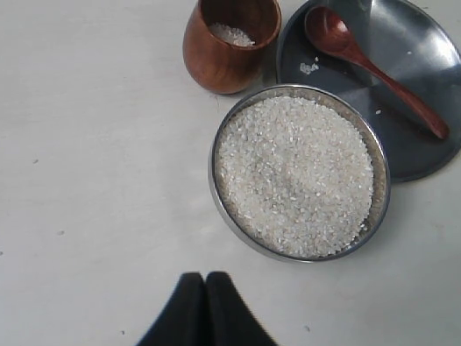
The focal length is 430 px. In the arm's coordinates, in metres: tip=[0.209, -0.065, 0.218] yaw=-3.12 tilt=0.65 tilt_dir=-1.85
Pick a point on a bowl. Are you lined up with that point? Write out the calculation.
Bowl: pixel (379, 203)
Where the gripper would land if lowered vertically: (137, 303)
Error right in the image ≈ 0.172 m
Error up in the image ≈ 0.073 m
Image right, in the arm's axes = (cos(yaw), sin(yaw)) = (cos(-3.12), sin(-3.12)) = (-1.000, -0.022)
Image up, in the arm's axes = (-sin(yaw), cos(yaw)) = (0.022, -1.000)
Move = error right · image right + error up · image up = 0.172 · (-1.000, -0.022) + 0.073 · (0.022, -1.000) = (-0.170, -0.077) m
Target = tip + move = (0.209, -0.065) + (-0.170, -0.077) = (0.039, -0.142) m
Distance to move = √((-0.170)² + (-0.077)²) = 0.187 m
Lined up (within 0.02 m)? 0.187 ≥ 0.02, so no
